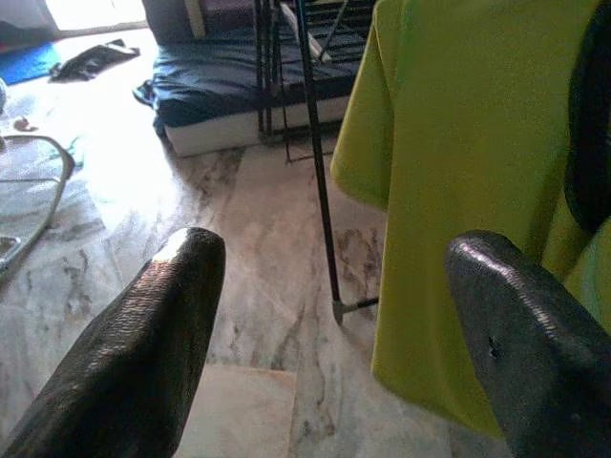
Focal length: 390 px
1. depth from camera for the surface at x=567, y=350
Maybe 5.8 cm.
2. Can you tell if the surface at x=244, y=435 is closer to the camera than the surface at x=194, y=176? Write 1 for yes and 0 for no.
1
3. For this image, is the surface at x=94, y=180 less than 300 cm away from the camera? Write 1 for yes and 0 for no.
1
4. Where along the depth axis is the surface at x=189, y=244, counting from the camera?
Roughly 8.6 cm from the viewpoint.
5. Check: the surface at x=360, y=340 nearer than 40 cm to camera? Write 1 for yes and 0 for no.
0
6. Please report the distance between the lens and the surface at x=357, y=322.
88.8 cm or so.
